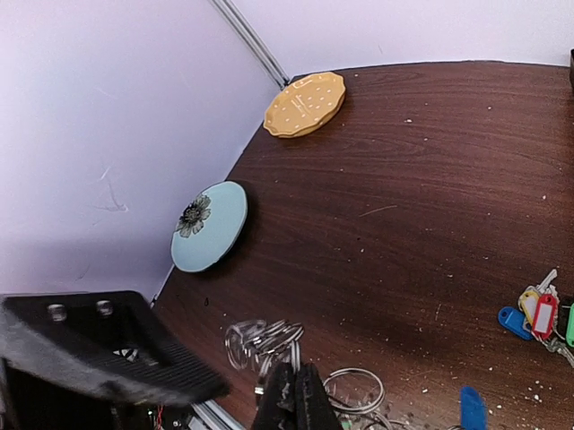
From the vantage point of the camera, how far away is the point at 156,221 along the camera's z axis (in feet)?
2.034

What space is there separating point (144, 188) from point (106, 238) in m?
0.133

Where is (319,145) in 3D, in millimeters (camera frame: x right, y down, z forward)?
(52, -122, 546)

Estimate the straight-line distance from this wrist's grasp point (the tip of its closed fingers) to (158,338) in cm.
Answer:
5.0

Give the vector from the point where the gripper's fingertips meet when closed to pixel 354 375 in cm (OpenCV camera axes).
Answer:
(7.1, 13.1, 21.6)

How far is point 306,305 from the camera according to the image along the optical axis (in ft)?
1.283

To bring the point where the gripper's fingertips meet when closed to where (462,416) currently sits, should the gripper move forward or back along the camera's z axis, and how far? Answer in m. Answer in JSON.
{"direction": "forward", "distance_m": 0.132}

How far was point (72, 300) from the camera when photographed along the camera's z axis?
9.7 cm

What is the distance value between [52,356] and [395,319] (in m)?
0.328

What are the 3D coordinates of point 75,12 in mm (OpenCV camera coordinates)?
(-413, -385, 393)

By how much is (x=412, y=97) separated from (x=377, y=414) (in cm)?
49.3

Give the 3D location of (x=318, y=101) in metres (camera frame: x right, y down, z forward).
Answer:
(0.058, -0.231, 0.606)

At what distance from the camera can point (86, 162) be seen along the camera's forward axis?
0.489m

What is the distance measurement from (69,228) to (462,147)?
0.693 m

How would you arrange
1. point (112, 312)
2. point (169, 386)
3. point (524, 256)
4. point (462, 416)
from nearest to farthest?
point (169, 386) < point (112, 312) < point (462, 416) < point (524, 256)

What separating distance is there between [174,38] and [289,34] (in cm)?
26.7

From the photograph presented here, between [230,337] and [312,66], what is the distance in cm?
63.4

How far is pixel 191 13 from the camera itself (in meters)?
0.574

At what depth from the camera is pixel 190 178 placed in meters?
0.664

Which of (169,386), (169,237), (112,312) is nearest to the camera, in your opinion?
(169,386)

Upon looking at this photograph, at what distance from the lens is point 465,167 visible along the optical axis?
0.367 metres

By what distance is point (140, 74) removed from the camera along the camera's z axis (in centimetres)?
53.0

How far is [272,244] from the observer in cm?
48.0

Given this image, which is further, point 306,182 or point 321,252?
point 306,182

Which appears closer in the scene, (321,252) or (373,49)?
(321,252)

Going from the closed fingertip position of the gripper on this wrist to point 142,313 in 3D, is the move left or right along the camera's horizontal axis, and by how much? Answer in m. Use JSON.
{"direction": "left", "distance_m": 0.064}

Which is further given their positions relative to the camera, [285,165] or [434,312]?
[285,165]
